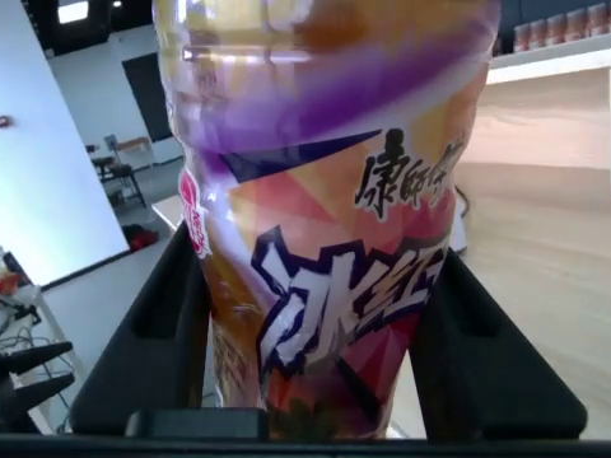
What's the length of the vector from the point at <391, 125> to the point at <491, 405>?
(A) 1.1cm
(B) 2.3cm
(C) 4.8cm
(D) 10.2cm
C

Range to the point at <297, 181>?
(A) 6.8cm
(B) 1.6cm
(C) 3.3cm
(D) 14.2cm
A

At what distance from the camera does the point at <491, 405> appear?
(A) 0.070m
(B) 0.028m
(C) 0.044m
A

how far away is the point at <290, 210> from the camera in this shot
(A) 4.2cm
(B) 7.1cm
B

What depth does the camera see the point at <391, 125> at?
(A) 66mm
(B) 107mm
A

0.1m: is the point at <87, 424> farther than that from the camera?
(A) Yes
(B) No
B

